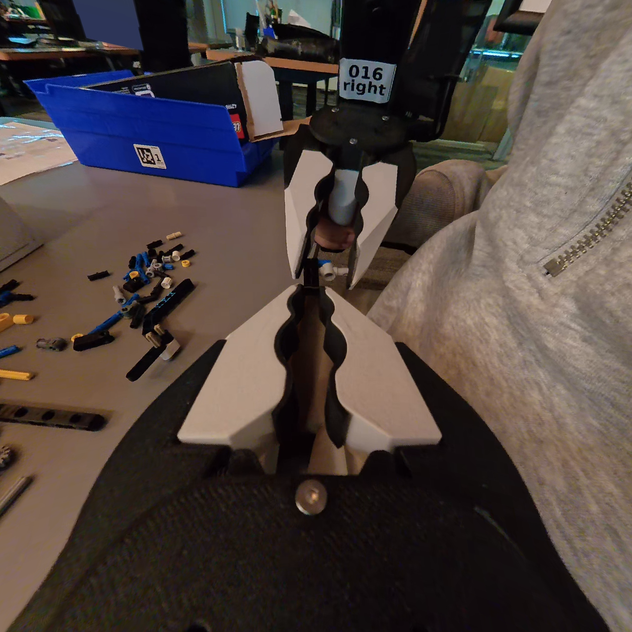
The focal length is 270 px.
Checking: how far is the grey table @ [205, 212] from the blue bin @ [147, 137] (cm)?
14.7 cm
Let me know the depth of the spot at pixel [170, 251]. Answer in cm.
27.8 cm
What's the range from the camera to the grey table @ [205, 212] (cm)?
35.2 cm
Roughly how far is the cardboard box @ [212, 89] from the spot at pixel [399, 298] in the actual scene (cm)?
40.8 cm
